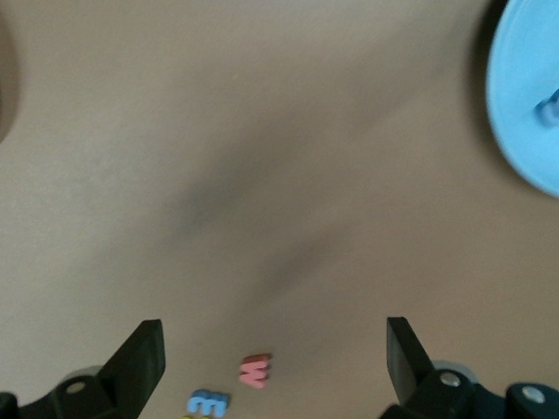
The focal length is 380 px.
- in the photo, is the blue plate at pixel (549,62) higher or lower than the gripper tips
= higher
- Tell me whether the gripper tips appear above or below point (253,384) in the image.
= above
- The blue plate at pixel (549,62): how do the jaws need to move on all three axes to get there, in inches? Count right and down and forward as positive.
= [7.0, -5.2, 4.0]
